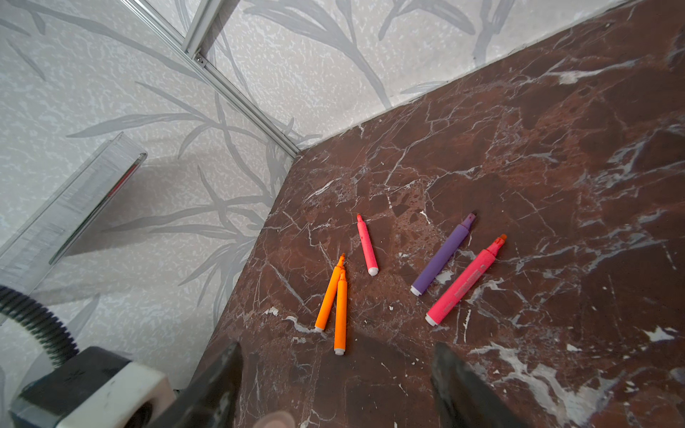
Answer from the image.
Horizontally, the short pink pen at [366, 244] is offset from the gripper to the right.
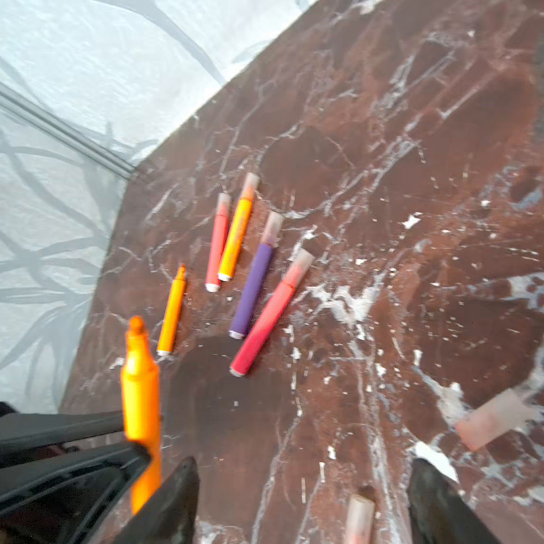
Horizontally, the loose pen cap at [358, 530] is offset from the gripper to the right.
